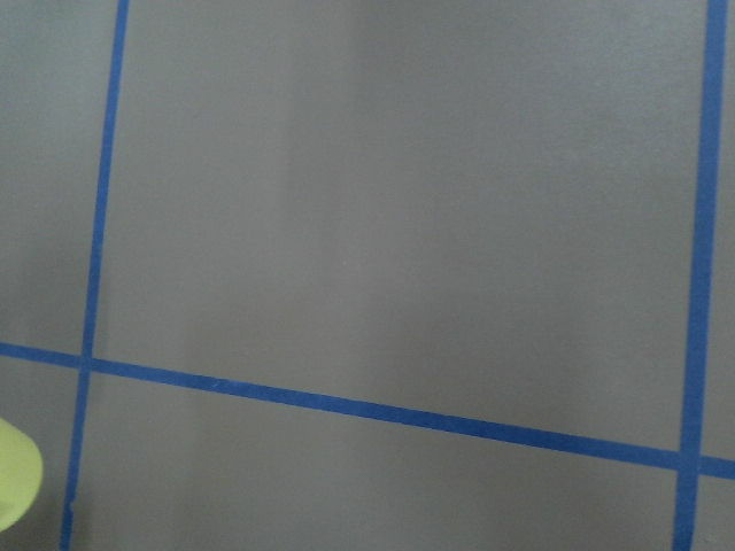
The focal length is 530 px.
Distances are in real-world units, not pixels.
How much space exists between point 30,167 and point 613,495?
0.468 metres

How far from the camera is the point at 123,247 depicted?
0.388 m

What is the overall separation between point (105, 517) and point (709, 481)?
0.384 m

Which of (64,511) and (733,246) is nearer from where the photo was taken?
(733,246)

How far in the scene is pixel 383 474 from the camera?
32.4 centimetres

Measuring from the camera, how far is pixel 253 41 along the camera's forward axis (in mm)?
371

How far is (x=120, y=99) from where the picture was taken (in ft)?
1.306

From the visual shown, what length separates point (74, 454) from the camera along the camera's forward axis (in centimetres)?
38.6

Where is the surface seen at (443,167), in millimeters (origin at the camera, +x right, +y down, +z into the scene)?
(47, -66, 328)

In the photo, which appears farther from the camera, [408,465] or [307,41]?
[307,41]

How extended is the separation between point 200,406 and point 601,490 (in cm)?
25.4

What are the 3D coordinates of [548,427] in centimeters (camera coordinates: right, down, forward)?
(10.2, 8.7, 30.1)

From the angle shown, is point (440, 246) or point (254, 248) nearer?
point (440, 246)

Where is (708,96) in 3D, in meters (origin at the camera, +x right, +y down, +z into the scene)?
(0.187, -0.097, 0.290)

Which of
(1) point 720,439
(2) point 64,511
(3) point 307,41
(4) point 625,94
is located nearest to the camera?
(1) point 720,439

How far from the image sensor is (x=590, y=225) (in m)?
0.302

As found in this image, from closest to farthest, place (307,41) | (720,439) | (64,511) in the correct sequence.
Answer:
(720,439) → (307,41) → (64,511)

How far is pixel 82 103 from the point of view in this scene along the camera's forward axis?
16.04 inches

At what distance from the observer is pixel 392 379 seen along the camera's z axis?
327 mm

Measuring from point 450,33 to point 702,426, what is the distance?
26.9cm

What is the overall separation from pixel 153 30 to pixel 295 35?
11.7 cm

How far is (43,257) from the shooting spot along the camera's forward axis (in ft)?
1.336

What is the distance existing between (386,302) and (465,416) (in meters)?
0.083
